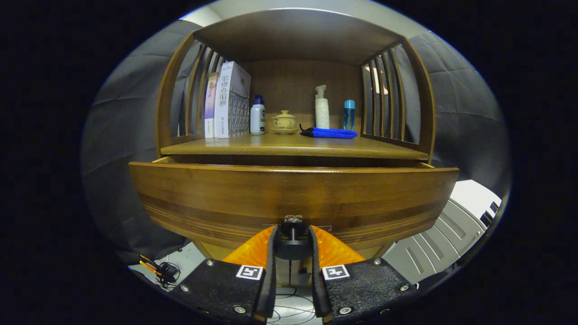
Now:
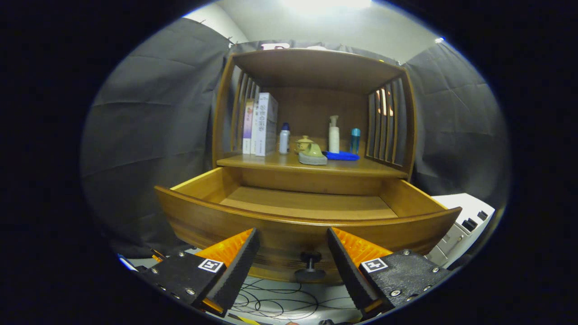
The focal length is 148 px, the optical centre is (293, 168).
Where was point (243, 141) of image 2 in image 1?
[204, 123]
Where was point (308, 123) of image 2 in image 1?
[289, 100]
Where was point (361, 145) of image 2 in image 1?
[357, 122]
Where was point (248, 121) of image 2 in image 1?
[210, 97]
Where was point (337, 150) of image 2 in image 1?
[326, 126]
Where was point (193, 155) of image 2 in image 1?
hidden
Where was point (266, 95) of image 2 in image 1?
[230, 63]
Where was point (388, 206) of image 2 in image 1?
hidden
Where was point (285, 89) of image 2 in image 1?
[259, 63]
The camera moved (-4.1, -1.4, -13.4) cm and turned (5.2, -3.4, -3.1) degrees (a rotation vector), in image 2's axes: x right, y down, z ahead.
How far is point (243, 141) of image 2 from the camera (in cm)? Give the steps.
Match in image 1: (204, 123)
Lens distortion: too large to triangulate
Estimated depth ≈ 51.2 cm
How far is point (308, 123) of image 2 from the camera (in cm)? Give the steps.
Match in image 1: (289, 100)
Lens distortion: too large to triangulate
Estimated depth ≈ 64.3 cm
